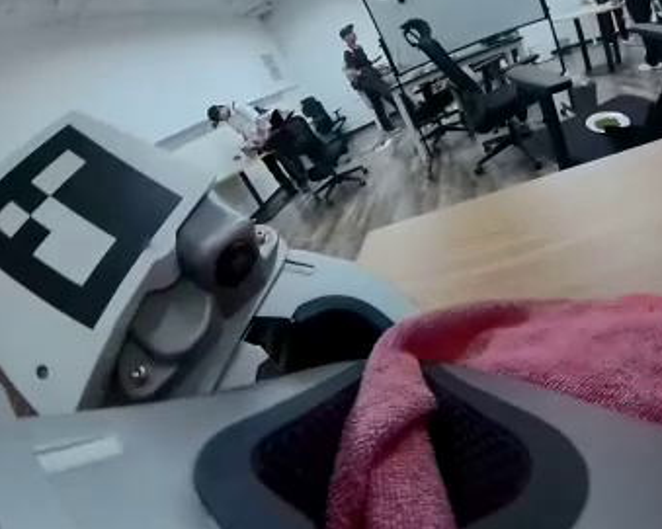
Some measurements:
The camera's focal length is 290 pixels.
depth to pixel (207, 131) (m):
3.83
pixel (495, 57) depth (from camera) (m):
1.71
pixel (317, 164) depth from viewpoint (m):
2.86
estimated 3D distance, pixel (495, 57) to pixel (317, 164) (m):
1.90
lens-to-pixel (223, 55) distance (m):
4.15
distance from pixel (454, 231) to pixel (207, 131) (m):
4.40
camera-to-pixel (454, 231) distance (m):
0.25
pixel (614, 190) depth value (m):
0.16
